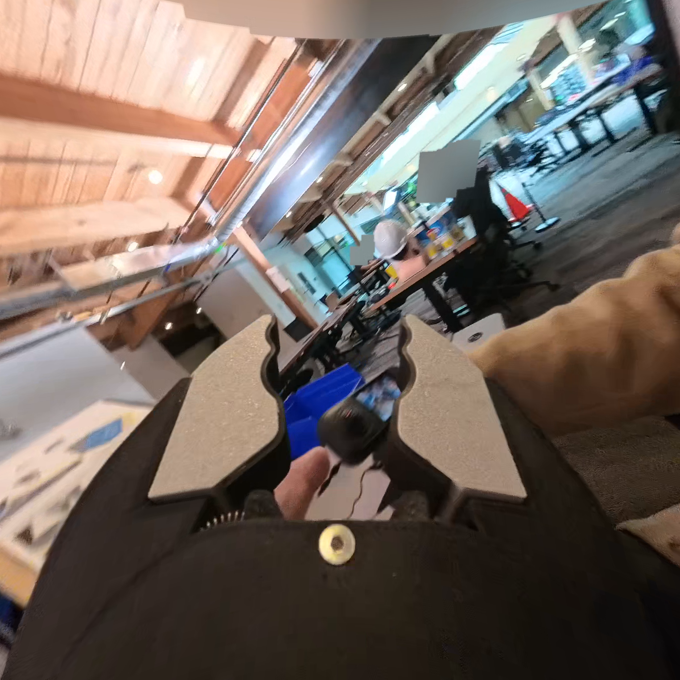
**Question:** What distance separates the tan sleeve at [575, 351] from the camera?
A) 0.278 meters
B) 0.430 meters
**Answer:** A

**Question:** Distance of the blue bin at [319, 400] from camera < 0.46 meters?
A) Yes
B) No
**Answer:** B

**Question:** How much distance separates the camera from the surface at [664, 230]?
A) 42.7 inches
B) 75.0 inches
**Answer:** B

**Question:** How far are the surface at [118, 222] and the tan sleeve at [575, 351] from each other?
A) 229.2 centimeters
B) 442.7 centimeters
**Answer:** B

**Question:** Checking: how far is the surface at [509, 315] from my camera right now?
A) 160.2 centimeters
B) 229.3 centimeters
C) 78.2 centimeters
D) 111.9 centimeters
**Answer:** B

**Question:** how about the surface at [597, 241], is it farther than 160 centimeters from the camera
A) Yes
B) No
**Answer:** A

